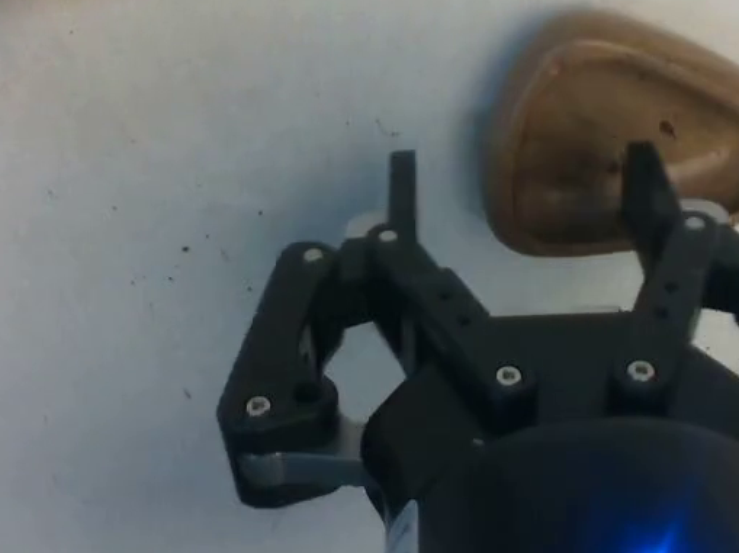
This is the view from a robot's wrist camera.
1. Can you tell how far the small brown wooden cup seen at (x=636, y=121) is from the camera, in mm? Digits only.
247
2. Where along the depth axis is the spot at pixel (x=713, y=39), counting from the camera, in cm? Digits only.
25.7
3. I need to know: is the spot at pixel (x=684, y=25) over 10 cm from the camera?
yes
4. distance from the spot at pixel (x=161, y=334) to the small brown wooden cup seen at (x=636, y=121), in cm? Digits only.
18.5
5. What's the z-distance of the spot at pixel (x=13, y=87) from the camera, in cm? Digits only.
27.2
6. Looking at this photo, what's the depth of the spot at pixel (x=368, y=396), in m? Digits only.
0.348
